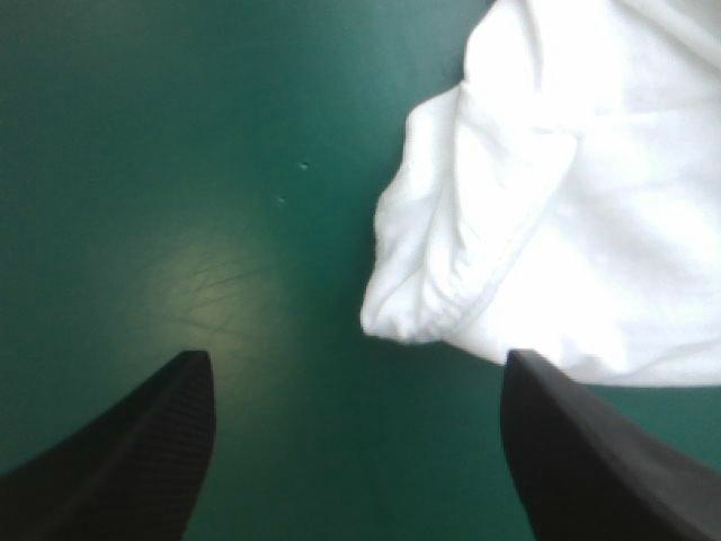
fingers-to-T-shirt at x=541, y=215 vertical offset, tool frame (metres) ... 0.019 up
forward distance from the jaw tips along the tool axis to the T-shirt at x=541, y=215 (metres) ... 0.060
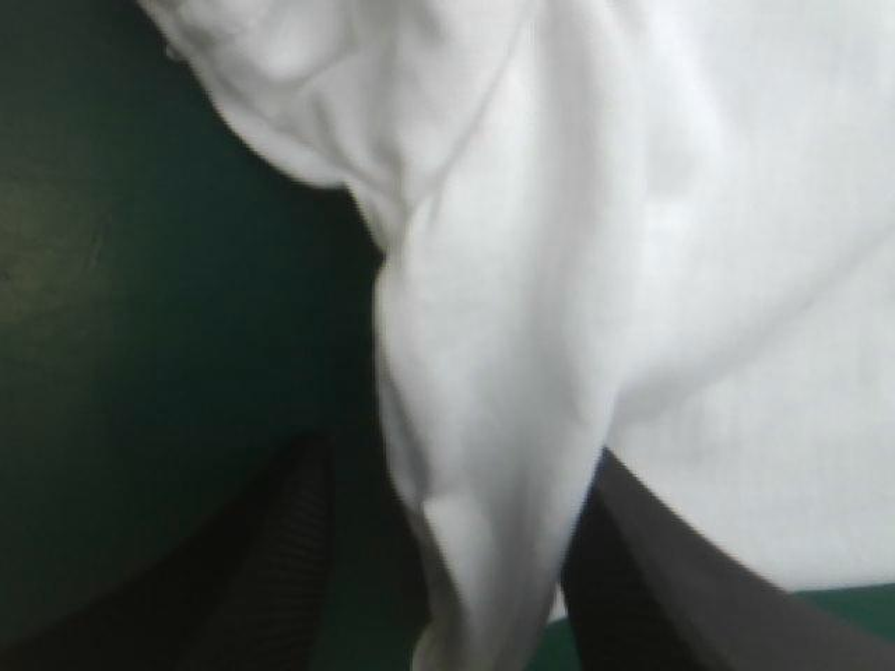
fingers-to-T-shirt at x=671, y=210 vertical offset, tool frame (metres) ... 0.047 up
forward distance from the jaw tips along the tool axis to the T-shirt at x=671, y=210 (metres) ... 0.005
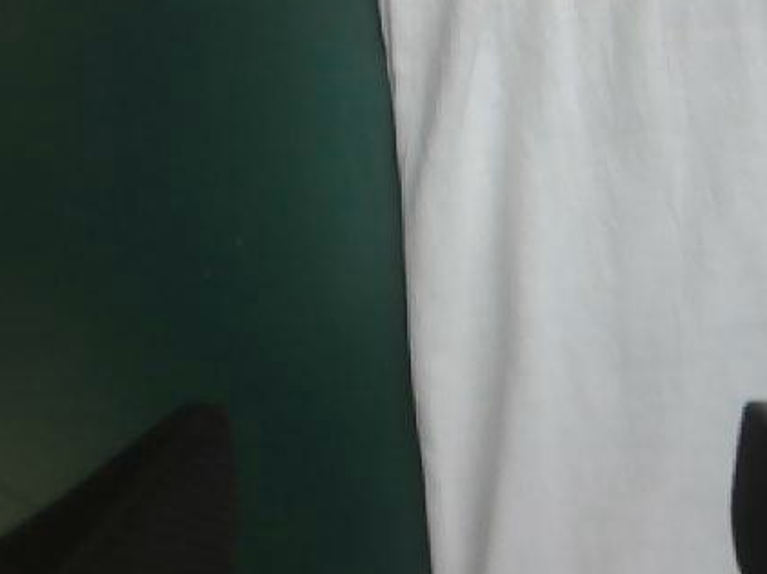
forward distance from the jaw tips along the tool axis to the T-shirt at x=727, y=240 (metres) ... 0.174
